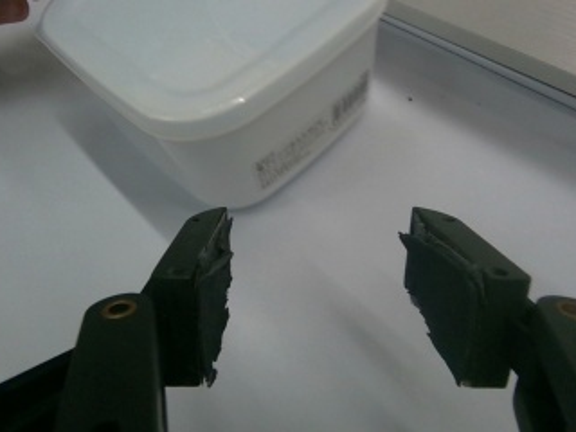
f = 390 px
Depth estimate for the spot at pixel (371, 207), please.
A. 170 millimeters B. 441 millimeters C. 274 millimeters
A. 170 millimeters
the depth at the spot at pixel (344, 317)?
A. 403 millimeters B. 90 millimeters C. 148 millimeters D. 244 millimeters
C. 148 millimeters
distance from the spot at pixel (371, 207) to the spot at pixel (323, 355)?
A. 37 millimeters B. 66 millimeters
B. 66 millimeters
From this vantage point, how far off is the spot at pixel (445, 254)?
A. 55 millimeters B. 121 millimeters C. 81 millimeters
C. 81 millimeters
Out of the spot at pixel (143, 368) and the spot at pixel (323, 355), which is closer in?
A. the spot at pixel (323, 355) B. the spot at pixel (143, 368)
B. the spot at pixel (143, 368)
